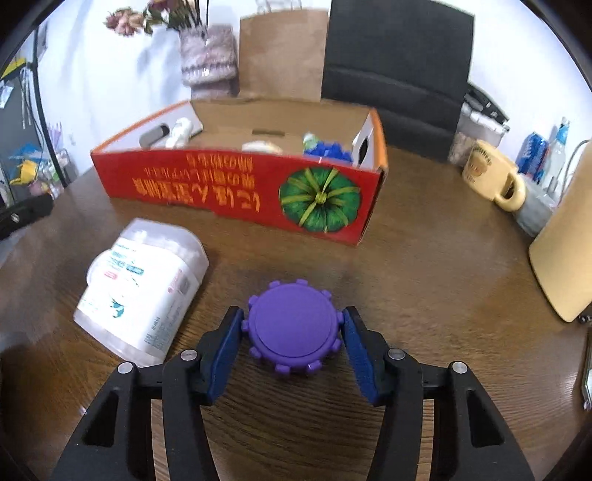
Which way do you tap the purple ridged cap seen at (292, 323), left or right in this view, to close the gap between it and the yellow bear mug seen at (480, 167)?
Right
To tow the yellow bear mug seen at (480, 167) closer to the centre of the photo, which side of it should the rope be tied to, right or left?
Left
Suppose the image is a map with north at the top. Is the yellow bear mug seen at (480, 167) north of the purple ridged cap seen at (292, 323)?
Yes
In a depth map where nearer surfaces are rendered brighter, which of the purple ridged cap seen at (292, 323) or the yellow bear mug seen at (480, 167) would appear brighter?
The purple ridged cap
